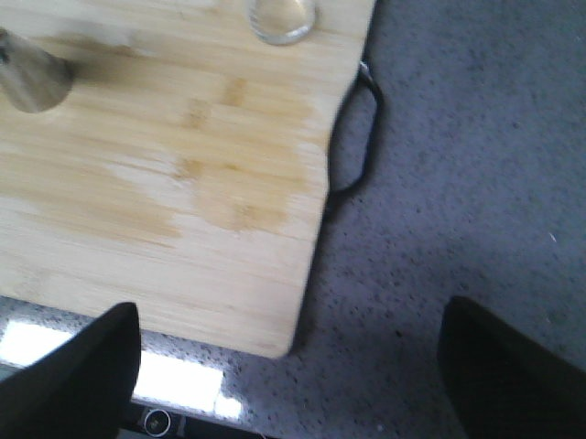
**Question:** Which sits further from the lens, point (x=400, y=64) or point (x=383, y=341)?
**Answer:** Point (x=400, y=64)

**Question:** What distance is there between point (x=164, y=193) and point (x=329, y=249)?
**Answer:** 3.9 inches

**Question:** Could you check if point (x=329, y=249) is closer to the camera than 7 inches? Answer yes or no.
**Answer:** No

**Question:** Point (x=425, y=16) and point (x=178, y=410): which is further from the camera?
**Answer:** Point (x=425, y=16)

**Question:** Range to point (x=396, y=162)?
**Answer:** 10.9 inches

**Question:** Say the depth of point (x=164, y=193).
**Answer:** 10.1 inches

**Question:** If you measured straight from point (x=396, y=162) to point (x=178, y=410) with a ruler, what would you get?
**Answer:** 7.4 inches

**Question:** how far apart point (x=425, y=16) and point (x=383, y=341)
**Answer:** 8.5 inches

